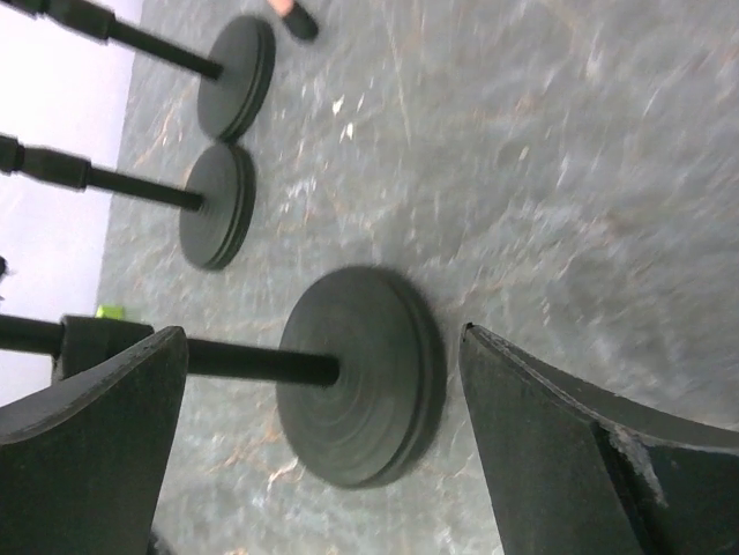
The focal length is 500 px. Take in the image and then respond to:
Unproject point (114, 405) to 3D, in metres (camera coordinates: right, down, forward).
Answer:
(-0.050, 0.025, 0.094)

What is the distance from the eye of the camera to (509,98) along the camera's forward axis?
226 millimetres

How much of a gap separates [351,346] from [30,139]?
664 millimetres

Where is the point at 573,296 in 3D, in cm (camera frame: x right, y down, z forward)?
(7.6, 0.7, 19.3)

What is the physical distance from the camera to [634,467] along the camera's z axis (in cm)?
6.9

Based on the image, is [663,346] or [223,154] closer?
[663,346]

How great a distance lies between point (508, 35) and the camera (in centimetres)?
23.1

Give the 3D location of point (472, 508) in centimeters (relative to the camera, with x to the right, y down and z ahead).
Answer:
(4.3, 9.6, 21.0)

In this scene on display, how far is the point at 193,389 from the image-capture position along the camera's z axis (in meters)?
0.411

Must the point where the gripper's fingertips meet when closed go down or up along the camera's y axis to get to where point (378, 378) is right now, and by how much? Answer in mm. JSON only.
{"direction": "down", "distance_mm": 31}

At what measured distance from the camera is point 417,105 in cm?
26.6

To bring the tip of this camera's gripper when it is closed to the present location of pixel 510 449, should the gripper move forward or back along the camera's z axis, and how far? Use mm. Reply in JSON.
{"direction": "back", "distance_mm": 38}

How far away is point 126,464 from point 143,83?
0.657 metres

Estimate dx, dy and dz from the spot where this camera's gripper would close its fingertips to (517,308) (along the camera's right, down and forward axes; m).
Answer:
(0.074, -0.005, 0.060)

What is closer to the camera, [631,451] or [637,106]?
[631,451]

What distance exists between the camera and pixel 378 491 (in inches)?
9.79

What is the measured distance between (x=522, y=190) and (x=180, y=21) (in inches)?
20.31

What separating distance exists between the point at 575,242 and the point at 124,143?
649 mm

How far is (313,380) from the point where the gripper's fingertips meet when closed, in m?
0.104

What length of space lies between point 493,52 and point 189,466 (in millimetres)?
368

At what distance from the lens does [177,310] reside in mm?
458

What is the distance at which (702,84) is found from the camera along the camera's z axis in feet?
0.567

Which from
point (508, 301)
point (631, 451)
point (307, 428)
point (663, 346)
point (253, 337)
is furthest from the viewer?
point (253, 337)

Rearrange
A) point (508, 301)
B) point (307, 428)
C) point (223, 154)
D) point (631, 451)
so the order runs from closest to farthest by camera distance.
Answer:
point (631, 451)
point (508, 301)
point (307, 428)
point (223, 154)

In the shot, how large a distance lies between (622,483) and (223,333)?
1.147 feet

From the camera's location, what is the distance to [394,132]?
27.6 centimetres

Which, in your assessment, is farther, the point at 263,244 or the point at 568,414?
the point at 263,244
